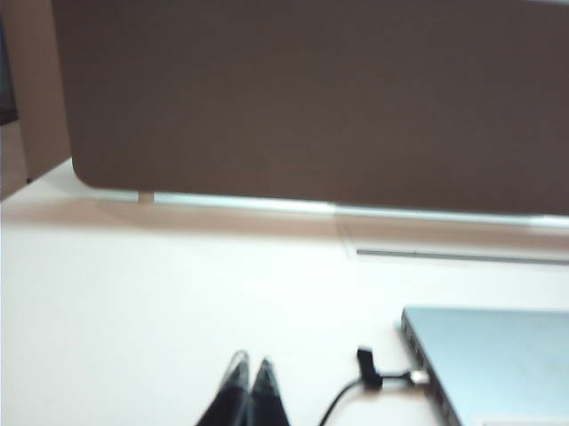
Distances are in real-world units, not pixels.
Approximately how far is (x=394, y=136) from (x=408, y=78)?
83 millimetres

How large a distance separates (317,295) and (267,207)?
0.850 feet

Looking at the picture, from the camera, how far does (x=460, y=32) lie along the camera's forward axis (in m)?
0.534

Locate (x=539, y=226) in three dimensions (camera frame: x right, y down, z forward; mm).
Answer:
(423, 22, 695)

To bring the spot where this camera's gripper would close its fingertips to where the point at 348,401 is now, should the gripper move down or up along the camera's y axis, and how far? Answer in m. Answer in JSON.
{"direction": "down", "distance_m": 0.109}

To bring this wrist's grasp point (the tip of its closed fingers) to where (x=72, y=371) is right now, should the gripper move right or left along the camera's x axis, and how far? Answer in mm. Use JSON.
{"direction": "left", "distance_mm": 165}

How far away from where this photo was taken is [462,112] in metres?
0.589

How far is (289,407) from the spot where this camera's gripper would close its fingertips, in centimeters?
23.8

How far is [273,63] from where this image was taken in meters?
0.544

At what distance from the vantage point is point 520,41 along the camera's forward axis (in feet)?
1.778

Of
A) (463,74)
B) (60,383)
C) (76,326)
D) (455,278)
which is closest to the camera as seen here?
(60,383)

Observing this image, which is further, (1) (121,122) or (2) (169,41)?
(1) (121,122)

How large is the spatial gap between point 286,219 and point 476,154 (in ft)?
1.017

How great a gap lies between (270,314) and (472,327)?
195 millimetres

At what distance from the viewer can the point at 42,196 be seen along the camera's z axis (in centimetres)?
64.4

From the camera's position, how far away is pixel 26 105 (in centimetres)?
121.8

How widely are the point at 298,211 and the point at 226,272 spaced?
0.226m

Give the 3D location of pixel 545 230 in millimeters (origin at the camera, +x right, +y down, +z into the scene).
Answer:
(427, 27, 684)

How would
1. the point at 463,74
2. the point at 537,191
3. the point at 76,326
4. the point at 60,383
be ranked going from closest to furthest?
the point at 60,383, the point at 76,326, the point at 463,74, the point at 537,191

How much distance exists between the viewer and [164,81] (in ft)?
1.807

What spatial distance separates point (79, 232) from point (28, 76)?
89.9cm

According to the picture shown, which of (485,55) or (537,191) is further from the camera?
(537,191)

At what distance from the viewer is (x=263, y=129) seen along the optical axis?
589 millimetres

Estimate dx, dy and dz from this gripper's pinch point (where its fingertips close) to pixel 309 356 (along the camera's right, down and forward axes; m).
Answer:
(0.025, 0.089, 0.264)

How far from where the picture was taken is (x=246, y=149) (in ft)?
1.982

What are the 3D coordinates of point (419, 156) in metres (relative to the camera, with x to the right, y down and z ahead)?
(0.195, -0.089, 0.622)

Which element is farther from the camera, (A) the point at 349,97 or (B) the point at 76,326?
(A) the point at 349,97
